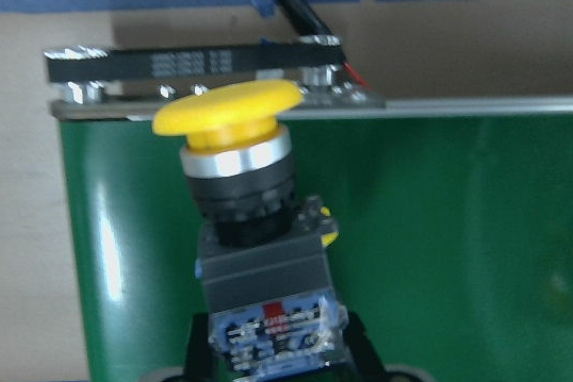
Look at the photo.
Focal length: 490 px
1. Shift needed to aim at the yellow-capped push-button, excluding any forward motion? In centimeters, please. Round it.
Left by 1 centimeter; up by 7 centimeters
